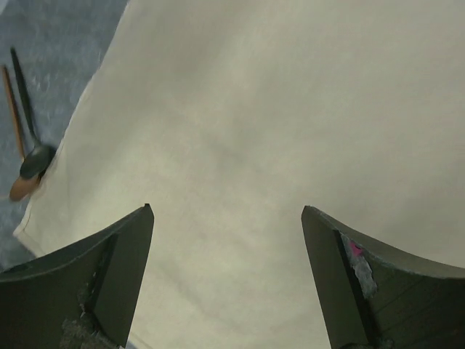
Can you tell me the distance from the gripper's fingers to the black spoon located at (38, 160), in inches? Around 12.5 in
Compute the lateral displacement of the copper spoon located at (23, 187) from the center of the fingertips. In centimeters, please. 26.2 cm left
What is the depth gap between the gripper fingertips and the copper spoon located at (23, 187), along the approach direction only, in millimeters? Around 142 mm
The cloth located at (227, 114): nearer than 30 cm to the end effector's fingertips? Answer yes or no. Yes
